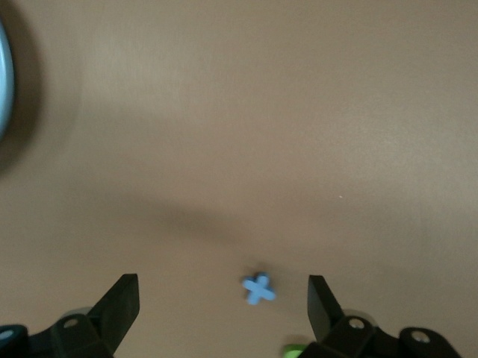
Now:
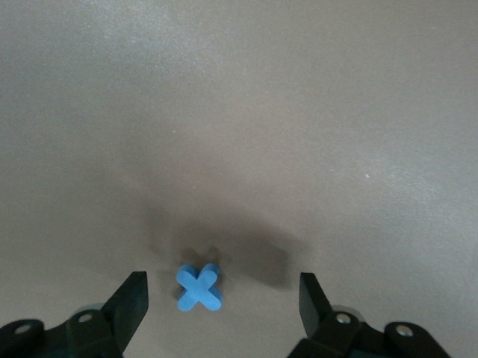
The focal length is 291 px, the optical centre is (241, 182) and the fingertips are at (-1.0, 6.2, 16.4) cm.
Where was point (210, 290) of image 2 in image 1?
[266, 288]
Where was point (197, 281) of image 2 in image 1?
[256, 284]
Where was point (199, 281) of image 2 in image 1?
[257, 284]
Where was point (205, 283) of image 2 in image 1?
[261, 284]
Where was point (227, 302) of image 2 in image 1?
[279, 293]
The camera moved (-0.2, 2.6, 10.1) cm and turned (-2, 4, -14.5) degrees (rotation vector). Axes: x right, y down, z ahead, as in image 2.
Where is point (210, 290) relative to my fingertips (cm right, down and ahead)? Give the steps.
Match in image 1: (266, 288)
Lens distortion: small
With the camera's turn undone = (266, 288) rotated by (2, -4, 14.5) degrees = (220, 277)
Parallax in y = 277 - 290 = -13 px
Pixels from centre = 277 - 182 = 95 px
Depth = (focal length * move down - pixels from centre * move ahead) / parallax = (291 * 2.6 - 95 * 10.1) / (-13) = (756.6 - 959.5) / (-13) = -202.9 / (-13) = 15.6 cm
Right of the camera = (x - centre x) * depth / focal length = (210 - 241) * 15.6 / 291 = -1.7 cm
Down from the camera = (y - centre y) * depth / focal length = (290 - 182) * 15.6 / 291 = 5.8 cm
From the fingertips = (right, down, depth) - fingertips = (-1.7, 5.8, 15.6) - (-1.0, 6.2, 16.4) = (-0.7, -0.4, -0.8) cm
Between the fingers? yes
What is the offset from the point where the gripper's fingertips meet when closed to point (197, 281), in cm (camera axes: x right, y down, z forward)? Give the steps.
Match in image 1: (256, 284)
Lens distortion: small, but the parallax is too slight for a reliable depth
Depth ≈ 15.3 cm
Right of the camera = (x - centre x) * depth / focal length = (197 - 241) * 15.3 / 291 = -2.3 cm
Down from the camera = (y - centre y) * depth / focal length = (281 - 182) * 15.3 / 291 = 5.2 cm
From the fingertips = (right, down, depth) - fingertips = (-2.3, 5.2, 15.3) - (-1.0, 6.2, 16.4) = (-1.3, -1.0, -1.1) cm
Between the fingers? maybe
